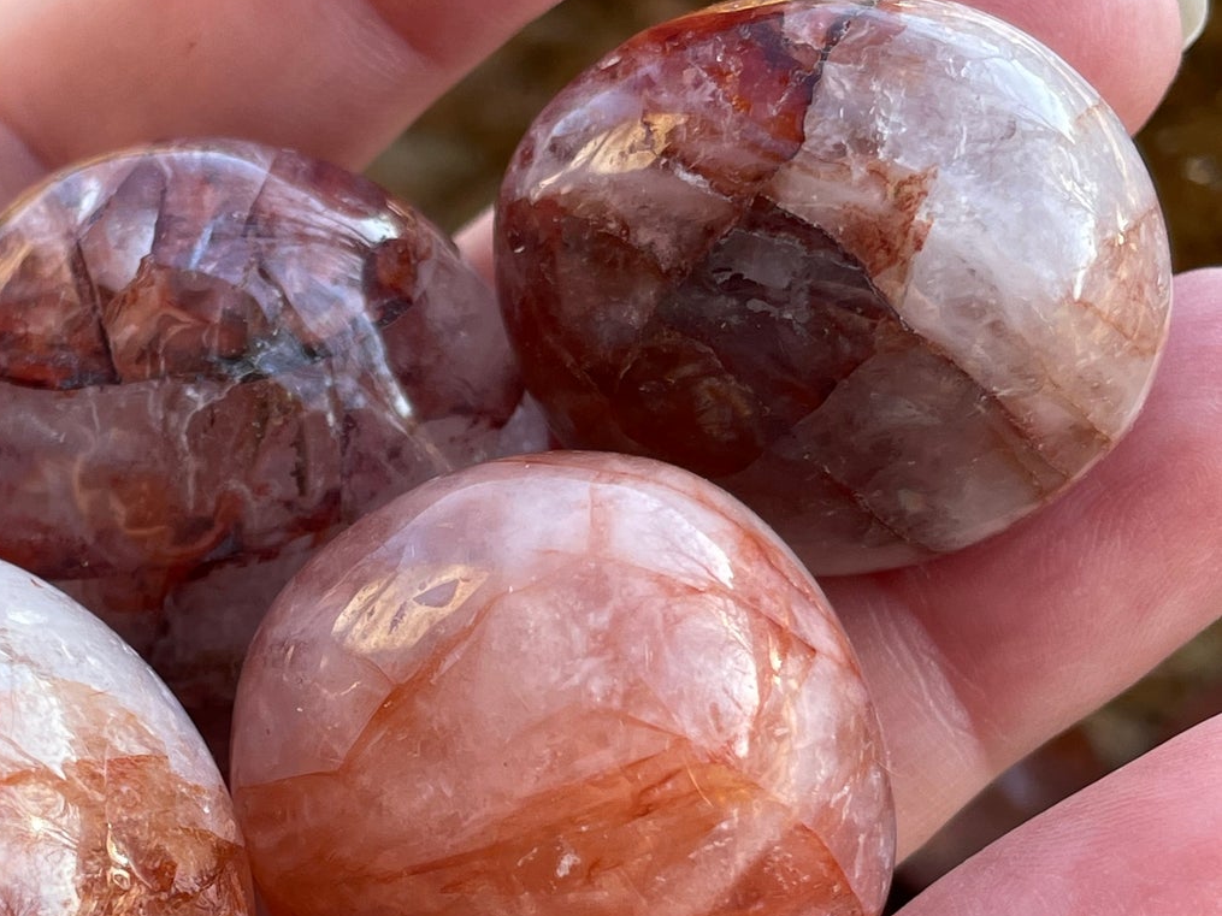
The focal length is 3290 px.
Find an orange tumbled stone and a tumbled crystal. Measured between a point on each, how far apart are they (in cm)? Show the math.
Orange tumbled stone: pixel (561, 766), depth ≈ 15.4 cm
Tumbled crystal: pixel (840, 266), depth ≈ 16.5 cm
Offset in the image plane ≈ 2.9 cm
Depth offset = 16.5 - 15.4 = 1.1 cm
Total distance = sqrt(offset in the image plane^2 + depth offset^2) = sqrt(2.9^2 + 1.1^2) = 3.1 cm
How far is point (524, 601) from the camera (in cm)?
15.6
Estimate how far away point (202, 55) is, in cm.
19.7
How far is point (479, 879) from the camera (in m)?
0.155
